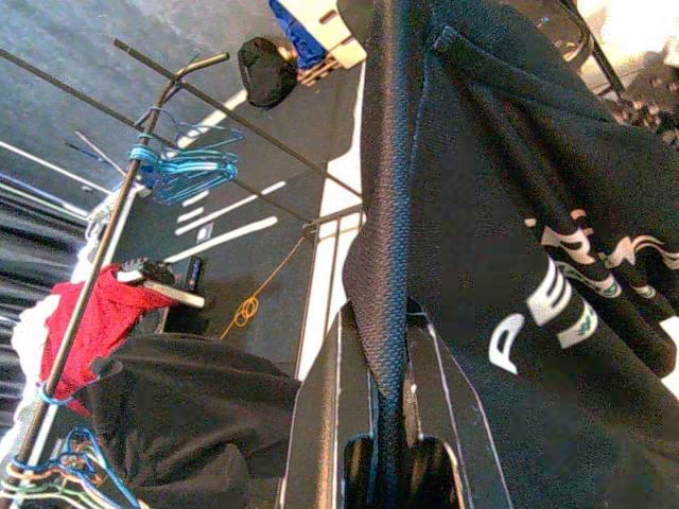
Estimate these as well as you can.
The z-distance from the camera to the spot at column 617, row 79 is 109.3cm.
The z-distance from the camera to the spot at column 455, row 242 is 12.4cm.
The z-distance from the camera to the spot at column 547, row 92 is 14.4cm.
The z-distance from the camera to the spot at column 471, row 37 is 12.1cm.
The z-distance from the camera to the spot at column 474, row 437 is 6.4cm.
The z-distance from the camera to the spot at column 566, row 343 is 17.4cm.
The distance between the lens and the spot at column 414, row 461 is 6.5cm.
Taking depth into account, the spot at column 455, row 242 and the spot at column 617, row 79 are 126.3cm apart.
